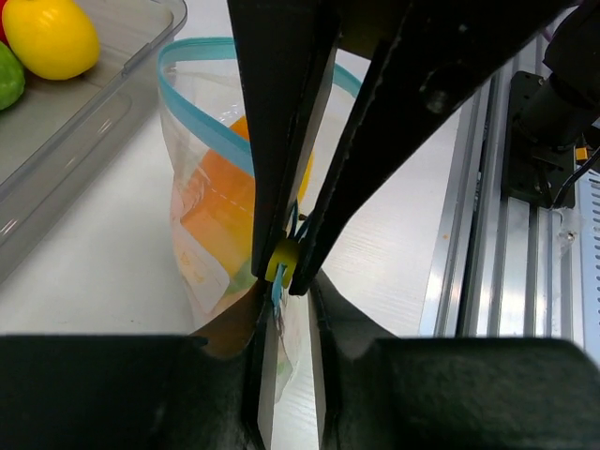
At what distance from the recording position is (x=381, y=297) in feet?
1.001

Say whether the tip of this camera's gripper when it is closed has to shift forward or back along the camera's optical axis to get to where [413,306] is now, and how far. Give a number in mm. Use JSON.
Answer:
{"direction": "forward", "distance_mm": 154}

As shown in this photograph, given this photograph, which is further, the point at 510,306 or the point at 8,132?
the point at 8,132

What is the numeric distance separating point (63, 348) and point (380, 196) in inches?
13.36

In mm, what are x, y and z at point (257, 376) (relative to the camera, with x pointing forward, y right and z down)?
(68, -8, 28)

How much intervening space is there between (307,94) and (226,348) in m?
0.053

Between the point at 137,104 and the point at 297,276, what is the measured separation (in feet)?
1.181

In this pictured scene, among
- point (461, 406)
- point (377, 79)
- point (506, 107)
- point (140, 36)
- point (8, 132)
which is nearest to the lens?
point (461, 406)

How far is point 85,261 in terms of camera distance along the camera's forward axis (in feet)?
0.984

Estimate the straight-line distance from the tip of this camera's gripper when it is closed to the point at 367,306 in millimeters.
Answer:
167

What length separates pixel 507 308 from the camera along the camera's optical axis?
0.308m

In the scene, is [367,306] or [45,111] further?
[45,111]

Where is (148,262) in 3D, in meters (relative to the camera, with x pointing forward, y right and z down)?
(0.304, -0.127, 0.028)

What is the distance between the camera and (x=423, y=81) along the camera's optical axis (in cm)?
6.2

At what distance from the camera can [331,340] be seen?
7.6 centimetres

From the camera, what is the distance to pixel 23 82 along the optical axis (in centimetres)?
36.2

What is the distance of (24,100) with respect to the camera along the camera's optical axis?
1.231ft

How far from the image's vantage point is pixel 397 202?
35.4 cm

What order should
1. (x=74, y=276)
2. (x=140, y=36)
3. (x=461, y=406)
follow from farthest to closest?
(x=140, y=36) > (x=74, y=276) > (x=461, y=406)

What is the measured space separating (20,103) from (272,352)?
42.5cm

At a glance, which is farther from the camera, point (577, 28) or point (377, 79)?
point (577, 28)

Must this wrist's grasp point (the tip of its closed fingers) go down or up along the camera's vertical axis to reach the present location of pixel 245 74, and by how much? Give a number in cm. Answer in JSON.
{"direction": "up", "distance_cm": 5.0}

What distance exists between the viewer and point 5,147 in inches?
13.66

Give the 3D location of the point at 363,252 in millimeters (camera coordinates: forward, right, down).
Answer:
(324, 55, 21)

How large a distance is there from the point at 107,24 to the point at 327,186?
0.427 meters

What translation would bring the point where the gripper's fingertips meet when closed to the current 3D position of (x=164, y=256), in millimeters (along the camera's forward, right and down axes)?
(159, -114, 4)

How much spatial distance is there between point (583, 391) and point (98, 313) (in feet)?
1.023
